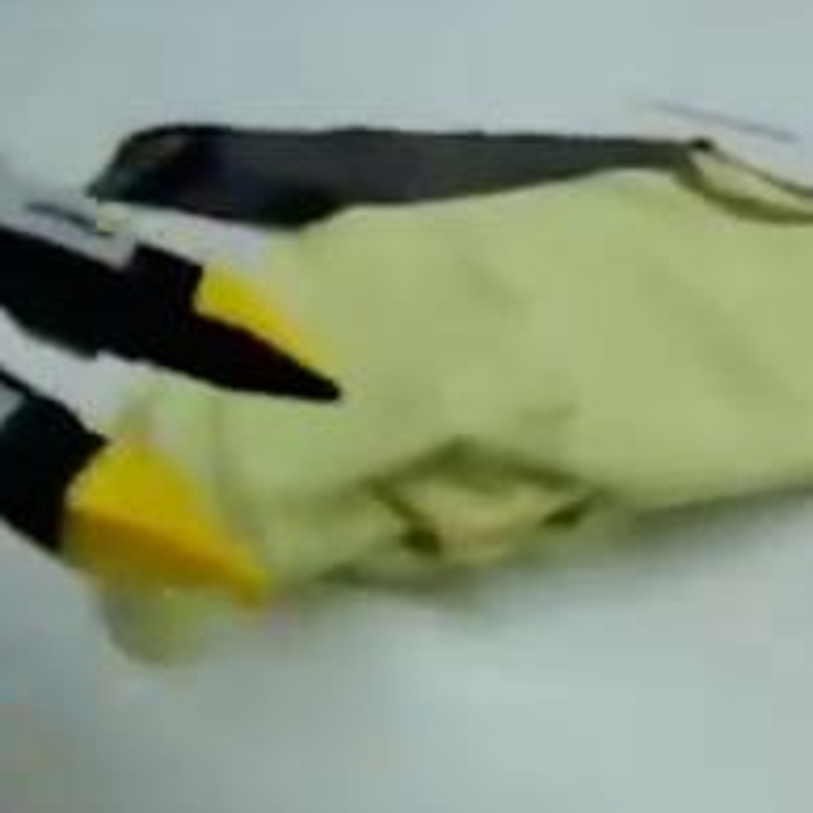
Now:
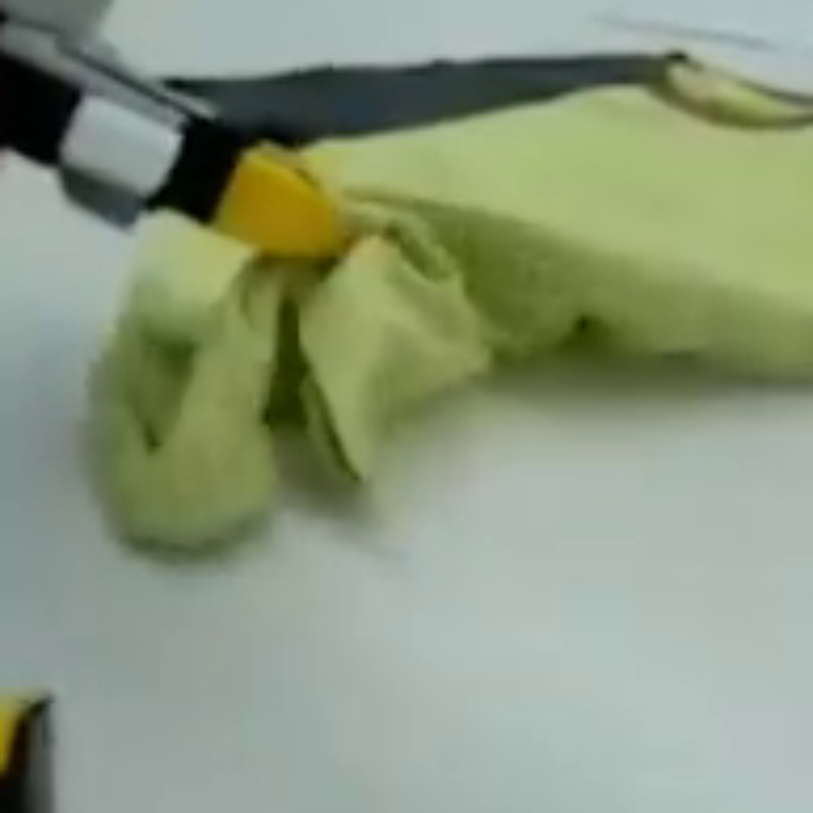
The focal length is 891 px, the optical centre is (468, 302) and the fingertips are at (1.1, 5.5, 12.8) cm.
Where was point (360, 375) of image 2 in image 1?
[374, 445]
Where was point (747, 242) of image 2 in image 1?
[762, 336]
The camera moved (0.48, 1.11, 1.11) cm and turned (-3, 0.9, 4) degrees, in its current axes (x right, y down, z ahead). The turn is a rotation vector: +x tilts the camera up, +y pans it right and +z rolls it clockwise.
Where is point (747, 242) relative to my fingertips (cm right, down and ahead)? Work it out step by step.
In image 1: (762, 336)
Lens distortion: too large to triangulate
Estimated depth ≈ 33.1 cm
Right of the camera ≈ 10.7 cm
Down from the camera ≈ -2.3 cm
From the fingertips = (right, down, depth) - fingertips = (10.7, -2.3, 33.1) - (1.1, 5.5, 12.8) = (9.6, -7.8, 20.3) cm
Between the fingers? no
